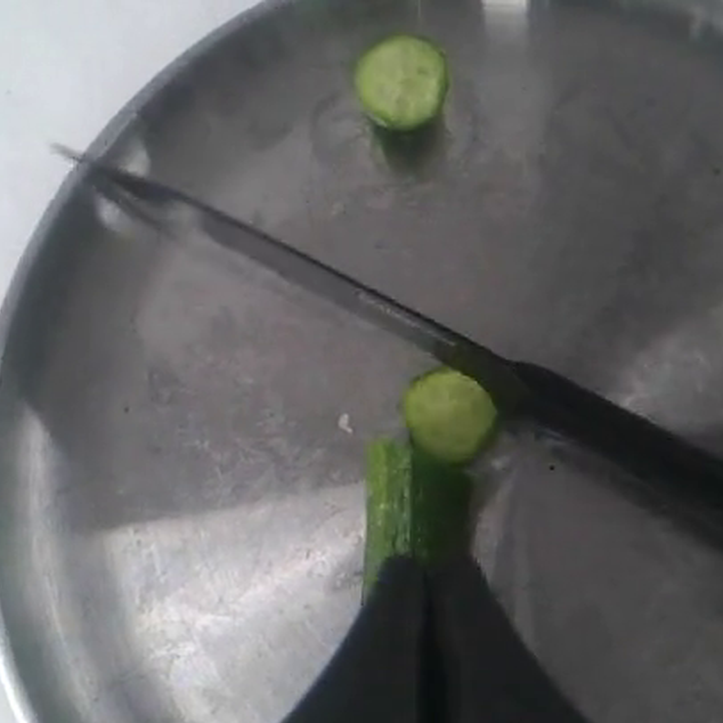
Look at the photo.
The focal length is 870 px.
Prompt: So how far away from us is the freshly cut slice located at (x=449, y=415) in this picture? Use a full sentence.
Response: In this image, the depth of the freshly cut slice located at (x=449, y=415) is roughly 20.4 centimetres.

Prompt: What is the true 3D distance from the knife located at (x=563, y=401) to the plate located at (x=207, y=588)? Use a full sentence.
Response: The real-world distance between the knife located at (x=563, y=401) and the plate located at (x=207, y=588) is approximately 9.8 centimetres.

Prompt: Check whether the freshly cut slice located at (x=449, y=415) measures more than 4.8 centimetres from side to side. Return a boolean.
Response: False

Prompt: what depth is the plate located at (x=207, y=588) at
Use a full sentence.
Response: Measured from the camera, the plate located at (x=207, y=588) is 21.1 centimetres away.

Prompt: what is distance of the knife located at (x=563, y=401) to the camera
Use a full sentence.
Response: The estimated depth of the knife located at (x=563, y=401) from the camera is 21.8 centimetres.

